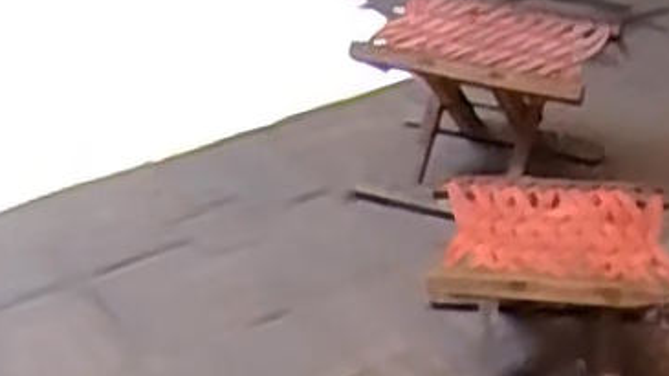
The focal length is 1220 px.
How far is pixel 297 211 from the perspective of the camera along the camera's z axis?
1753 millimetres

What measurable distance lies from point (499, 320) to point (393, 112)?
0.632 metres

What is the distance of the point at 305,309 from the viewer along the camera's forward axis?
157.6 centimetres

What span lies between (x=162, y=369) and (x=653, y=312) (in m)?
0.560

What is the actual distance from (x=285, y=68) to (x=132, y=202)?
623mm

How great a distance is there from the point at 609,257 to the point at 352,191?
527 mm

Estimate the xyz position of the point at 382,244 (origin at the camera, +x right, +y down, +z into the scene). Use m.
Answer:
(0.066, 0.078, 1.673)

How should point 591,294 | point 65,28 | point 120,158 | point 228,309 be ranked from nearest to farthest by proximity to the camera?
point 591,294 → point 228,309 → point 120,158 → point 65,28

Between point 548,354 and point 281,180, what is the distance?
0.532 meters

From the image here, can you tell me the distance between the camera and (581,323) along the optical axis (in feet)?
4.803

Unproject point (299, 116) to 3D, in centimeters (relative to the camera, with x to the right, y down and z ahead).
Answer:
(-5.7, -12.0, 205.8)

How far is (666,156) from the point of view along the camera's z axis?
6.290ft

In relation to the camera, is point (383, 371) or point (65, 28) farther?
point (65, 28)

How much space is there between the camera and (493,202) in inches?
56.43

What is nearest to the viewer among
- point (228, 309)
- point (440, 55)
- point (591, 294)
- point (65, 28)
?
point (591, 294)

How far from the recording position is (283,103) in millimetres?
2104

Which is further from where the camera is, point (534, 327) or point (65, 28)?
point (65, 28)

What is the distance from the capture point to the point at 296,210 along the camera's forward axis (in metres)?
1.756

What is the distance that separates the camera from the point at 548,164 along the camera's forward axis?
1.825 metres

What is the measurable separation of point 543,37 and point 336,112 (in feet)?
1.446

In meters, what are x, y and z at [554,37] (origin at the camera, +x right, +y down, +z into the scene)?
(0.319, -0.218, 1.745)

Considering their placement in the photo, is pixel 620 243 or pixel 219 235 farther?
pixel 219 235

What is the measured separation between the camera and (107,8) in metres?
2.466
